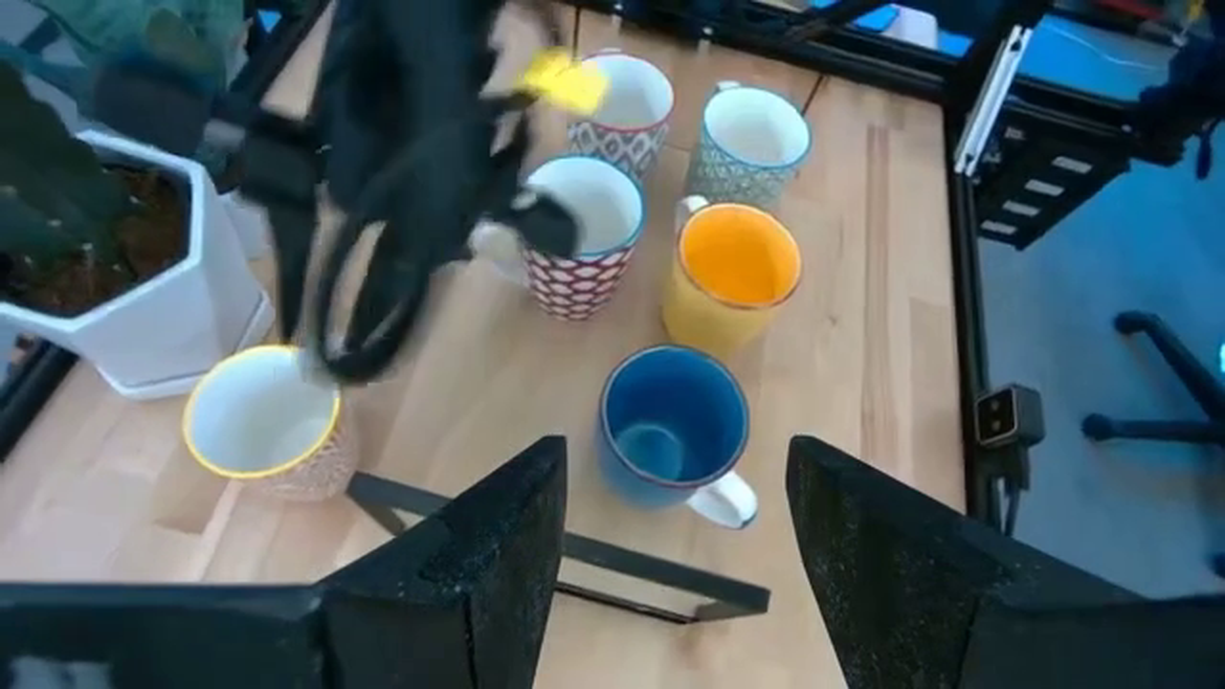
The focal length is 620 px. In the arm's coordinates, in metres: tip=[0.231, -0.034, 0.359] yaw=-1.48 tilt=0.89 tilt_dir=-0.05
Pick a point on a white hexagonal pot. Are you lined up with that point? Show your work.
White hexagonal pot: pixel (134, 270)
Where the gripper would land if lowered vertically: (543, 648)
Gap right in the picture ≈ -0.268 m
Gap up in the picture ≈ 0.193 m
Picture right, in the arm's axes = (cos(yaw), sin(yaw)) = (cos(-1.48), sin(-1.48)) = (0.091, -0.996)
Picture up, in the arm's axes = (-sin(yaw), cos(yaw)) = (0.996, 0.091)
Move = gap right × picture right + gap up × picture up = -0.268 × (0.091, -0.996) + 0.193 × (0.996, 0.091) = (0.168, 0.284) m
Target = tip + move = (0.231, -0.034) + (0.168, 0.284) = (0.399, 0.250) m
Distance to move = √(0.168² + 0.284²) = 0.330 m
Lined up (within 0.02 m)? 0.330 ≥ 0.02, so no
